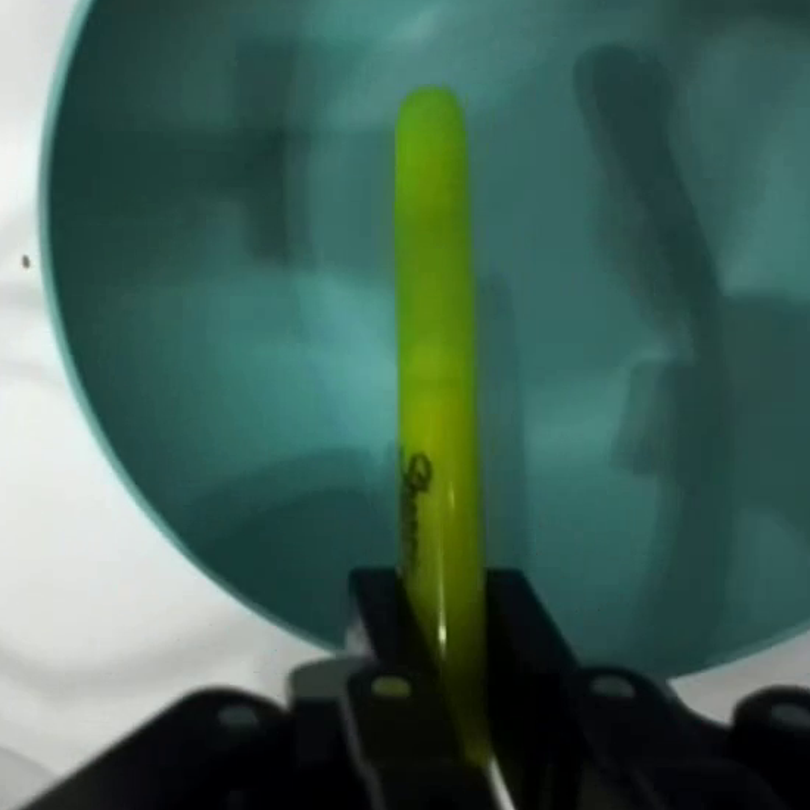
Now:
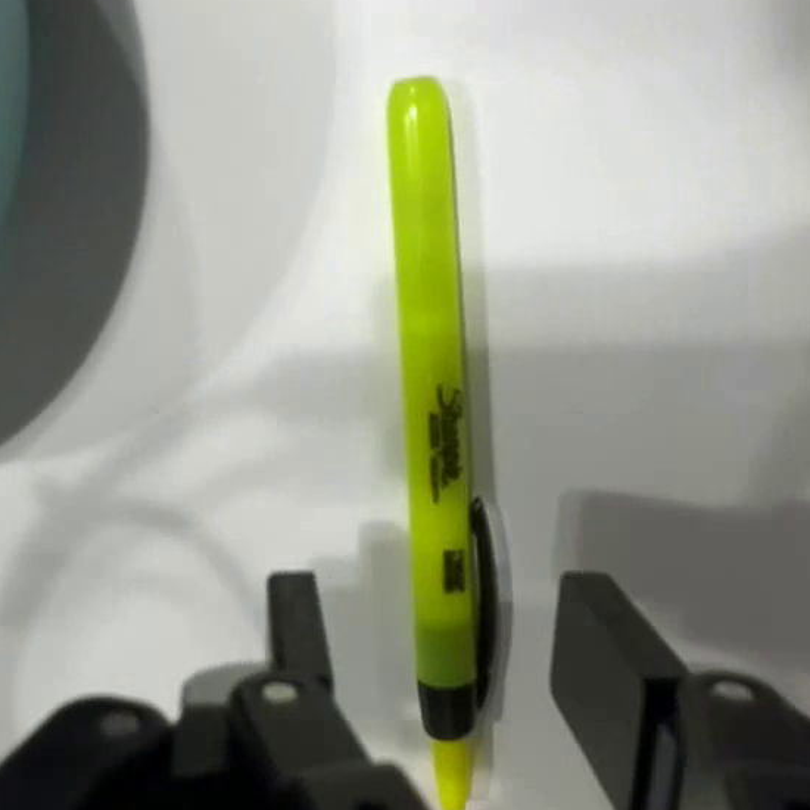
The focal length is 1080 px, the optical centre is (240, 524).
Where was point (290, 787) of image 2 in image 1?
on the gripper
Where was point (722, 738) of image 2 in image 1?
on the gripper
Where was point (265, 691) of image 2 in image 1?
on the gripper
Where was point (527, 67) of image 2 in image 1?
out of view
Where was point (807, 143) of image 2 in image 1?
out of view
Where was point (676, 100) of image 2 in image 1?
out of view
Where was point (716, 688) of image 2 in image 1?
on the gripper
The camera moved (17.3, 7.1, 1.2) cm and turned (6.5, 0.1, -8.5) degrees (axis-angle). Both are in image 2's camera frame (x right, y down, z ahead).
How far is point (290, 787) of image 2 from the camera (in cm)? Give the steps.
Same point in image 1: it moves with the camera, so can't triangulate
Depth ≈ 10.2 cm
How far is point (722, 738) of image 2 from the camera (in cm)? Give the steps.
Same point in image 1: it moves with the camera, so can't triangulate
Depth ≈ 11.6 cm
